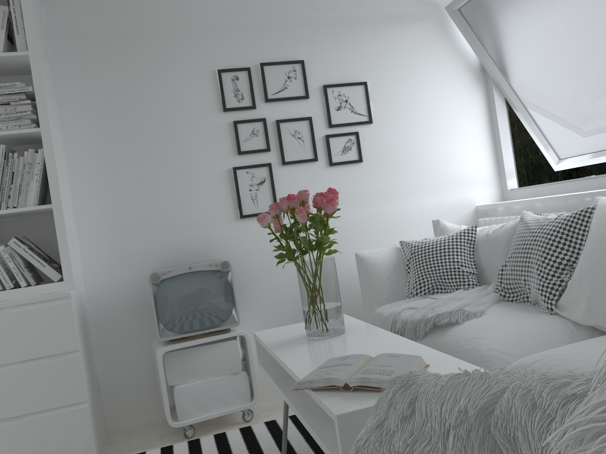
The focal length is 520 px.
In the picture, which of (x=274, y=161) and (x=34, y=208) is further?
(x=274, y=161)

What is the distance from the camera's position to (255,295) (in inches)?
122

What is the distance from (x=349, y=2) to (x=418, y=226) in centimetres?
149

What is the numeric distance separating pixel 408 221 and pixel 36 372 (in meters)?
2.24

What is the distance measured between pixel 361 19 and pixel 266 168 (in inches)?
45.5

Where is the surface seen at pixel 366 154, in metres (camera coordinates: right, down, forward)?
(0.40, -0.46, 3.32)

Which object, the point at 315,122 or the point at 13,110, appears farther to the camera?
the point at 315,122

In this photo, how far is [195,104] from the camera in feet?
10.0

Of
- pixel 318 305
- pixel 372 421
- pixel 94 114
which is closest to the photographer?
pixel 372 421

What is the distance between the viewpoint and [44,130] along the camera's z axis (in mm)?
2562

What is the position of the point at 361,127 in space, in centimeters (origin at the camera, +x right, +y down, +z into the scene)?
(37, -63, 331)

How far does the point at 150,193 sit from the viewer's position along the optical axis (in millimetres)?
2974

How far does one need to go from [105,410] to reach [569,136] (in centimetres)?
322

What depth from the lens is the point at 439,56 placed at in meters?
3.47

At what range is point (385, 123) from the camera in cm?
336

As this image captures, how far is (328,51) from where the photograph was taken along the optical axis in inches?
129

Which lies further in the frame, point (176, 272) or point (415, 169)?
point (415, 169)

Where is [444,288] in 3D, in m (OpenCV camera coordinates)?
(0.76, 0.33, 2.83)

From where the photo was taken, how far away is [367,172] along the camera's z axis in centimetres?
331

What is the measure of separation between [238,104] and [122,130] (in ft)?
2.22

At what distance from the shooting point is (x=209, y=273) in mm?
2682

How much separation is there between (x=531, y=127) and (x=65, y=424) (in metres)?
3.25

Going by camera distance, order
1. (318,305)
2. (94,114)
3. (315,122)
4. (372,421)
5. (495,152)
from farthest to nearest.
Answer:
(495,152)
(315,122)
(94,114)
(318,305)
(372,421)
